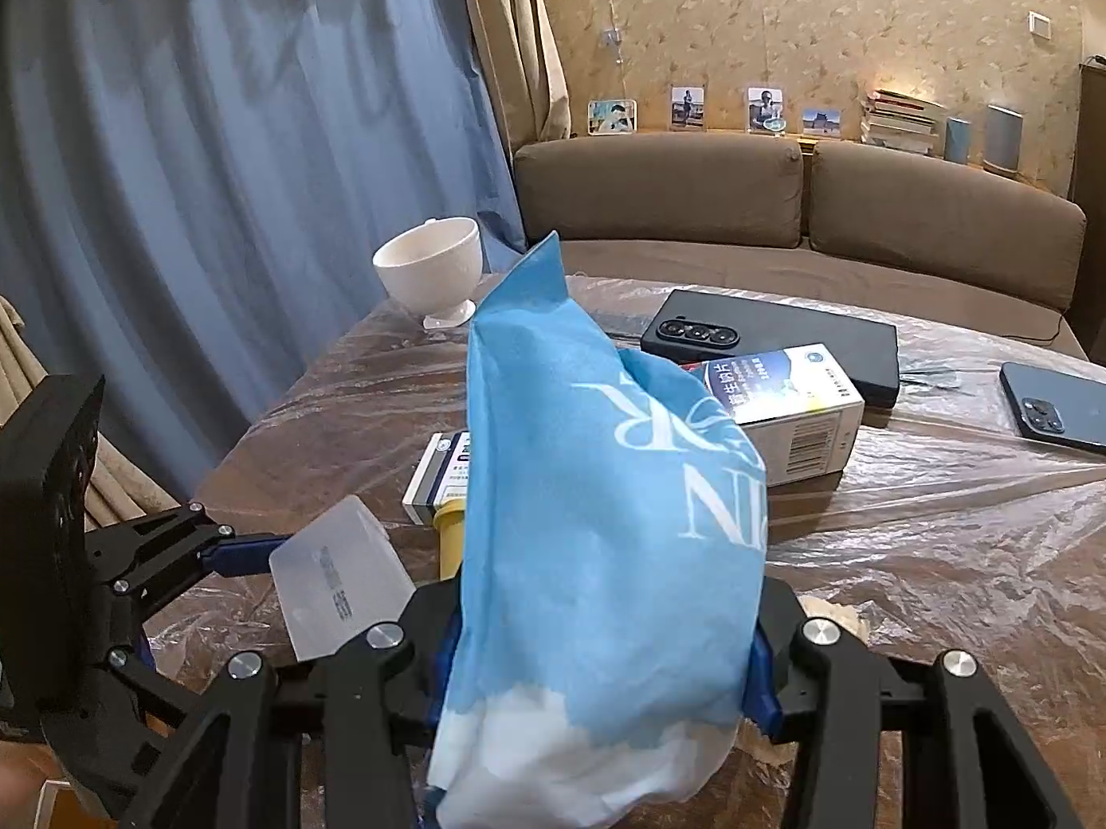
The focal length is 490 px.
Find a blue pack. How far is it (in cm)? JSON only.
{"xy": [616, 525], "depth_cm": 8.3}
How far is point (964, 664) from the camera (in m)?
0.06
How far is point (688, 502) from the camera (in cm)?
8.6
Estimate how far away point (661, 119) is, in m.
1.42
